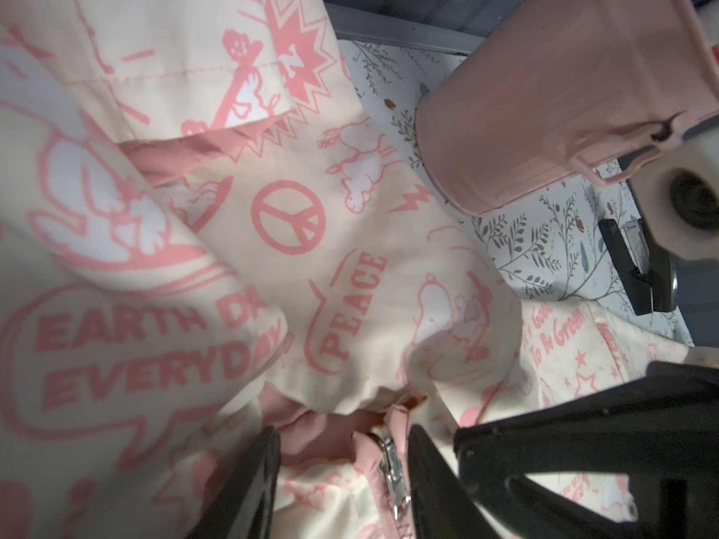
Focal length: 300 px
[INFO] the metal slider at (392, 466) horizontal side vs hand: Right.
